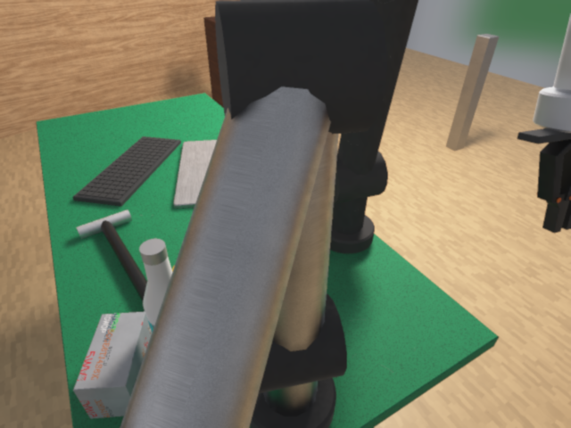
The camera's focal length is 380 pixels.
- camera to the keyboard seen at (128, 172) distance pls
(Unit: mm)
- The range from the camera to the keyboard seen at (128, 172) is 1021 mm.
- camera to the spot at (18, 300) distance pls
(Unit: mm)
- The range from the camera to the spot at (18, 300) is 1751 mm.
- camera to the box seen at (112, 364) distance pls
(Unit: mm)
- The range from the camera to the box seen at (112, 364) is 502 mm.
- camera to the spot at (114, 413) distance pls
(Unit: mm)
- The range from the camera to the spot at (114, 413) is 514 mm.
- camera to the hammer seen at (118, 246) distance pls
(Unit: mm)
- The range from the camera to the hammer seen at (118, 246) is 766 mm.
- camera to the spot at (335, 135) distance pls
(Unit: mm)
- The range from the camera to the spot at (335, 135) is 293 mm.
- In this picture, how far from the camera is the spot at (566, 240), in mm?
- Looking through the camera, the spot at (566, 240) is about 2137 mm away.
